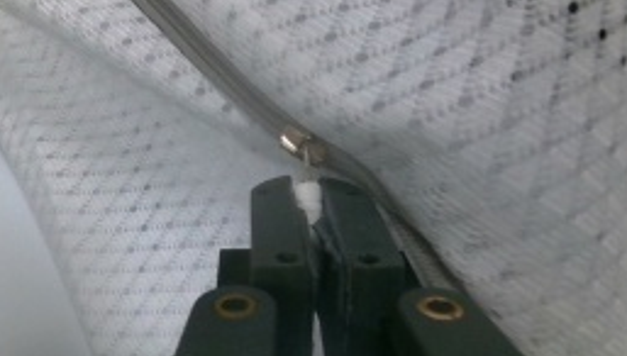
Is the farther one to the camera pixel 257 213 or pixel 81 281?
pixel 81 281

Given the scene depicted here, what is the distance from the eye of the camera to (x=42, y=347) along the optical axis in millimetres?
143

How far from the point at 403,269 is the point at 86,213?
0.330 ft

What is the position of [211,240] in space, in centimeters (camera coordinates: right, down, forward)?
(-2.6, 1.6, 13.3)

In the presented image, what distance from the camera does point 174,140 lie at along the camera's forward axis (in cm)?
14.5

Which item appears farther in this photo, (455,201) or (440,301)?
(455,201)

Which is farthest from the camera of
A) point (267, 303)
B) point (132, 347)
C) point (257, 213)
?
point (132, 347)

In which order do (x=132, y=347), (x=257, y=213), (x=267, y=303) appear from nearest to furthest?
(x=267, y=303) → (x=257, y=213) → (x=132, y=347)

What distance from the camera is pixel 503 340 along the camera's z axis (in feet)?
0.216

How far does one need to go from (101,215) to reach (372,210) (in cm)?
8.4

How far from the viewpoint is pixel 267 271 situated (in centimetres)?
7.7

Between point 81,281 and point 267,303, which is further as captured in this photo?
point 81,281

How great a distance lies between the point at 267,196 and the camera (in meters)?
0.101

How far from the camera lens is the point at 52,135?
15.2 centimetres

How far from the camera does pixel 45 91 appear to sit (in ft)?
0.505

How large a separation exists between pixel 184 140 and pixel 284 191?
0.176ft

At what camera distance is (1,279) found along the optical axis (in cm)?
15.4

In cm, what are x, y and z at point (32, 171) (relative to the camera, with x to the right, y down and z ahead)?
(-8.5, -0.2, 15.2)

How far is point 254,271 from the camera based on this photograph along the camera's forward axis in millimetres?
77

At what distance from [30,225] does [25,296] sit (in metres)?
0.024

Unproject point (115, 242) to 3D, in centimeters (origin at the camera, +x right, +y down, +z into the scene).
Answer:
(-5.3, 1.7, 13.7)

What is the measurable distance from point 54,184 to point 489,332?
12.7 centimetres

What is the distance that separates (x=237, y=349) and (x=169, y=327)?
0.071 metres
